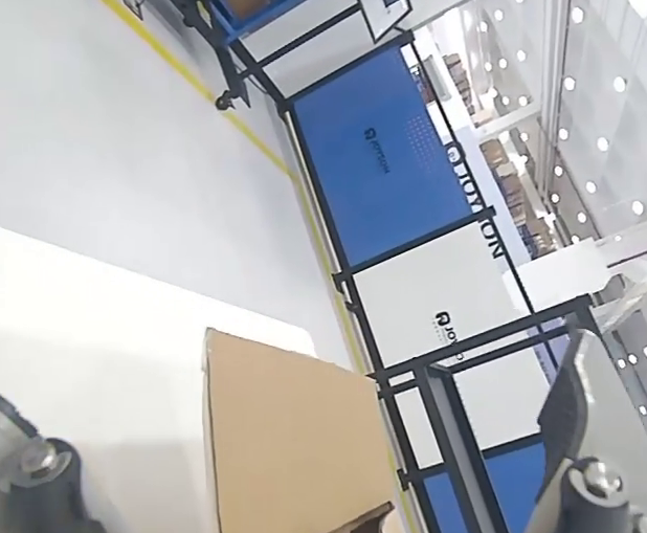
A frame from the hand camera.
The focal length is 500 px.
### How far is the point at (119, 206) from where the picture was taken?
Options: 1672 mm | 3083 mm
1672 mm

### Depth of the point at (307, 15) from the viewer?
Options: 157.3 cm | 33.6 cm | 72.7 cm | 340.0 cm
340.0 cm

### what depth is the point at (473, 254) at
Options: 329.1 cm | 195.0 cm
329.1 cm

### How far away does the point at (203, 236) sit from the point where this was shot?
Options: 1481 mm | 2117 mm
2117 mm

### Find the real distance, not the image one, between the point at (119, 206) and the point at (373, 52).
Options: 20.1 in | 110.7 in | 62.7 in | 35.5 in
110.7 in

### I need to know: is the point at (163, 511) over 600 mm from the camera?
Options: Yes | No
No

